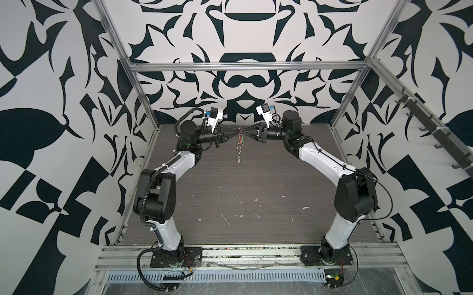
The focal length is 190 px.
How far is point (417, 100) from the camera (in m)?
0.695
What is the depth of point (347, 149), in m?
1.166
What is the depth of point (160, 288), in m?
0.686
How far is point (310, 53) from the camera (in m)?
0.930
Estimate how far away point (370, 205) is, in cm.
50.4
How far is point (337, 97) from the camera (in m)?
1.127
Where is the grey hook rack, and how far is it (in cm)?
(465, 160), 51.2 cm
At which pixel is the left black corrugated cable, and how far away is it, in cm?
(158, 248), 63.8 cm
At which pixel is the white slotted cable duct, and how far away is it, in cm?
(299, 275), 72.0 cm
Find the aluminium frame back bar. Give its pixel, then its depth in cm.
(130, 64), 93.8 cm
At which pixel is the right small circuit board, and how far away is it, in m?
(333, 278), 0.714 m
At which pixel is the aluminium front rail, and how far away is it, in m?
(111, 258), 0.766 m
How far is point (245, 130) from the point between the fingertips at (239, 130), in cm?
2.6
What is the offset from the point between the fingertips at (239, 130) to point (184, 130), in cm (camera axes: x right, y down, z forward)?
-19.6, 0.4, -9.2
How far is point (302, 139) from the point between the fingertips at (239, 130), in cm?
24.7
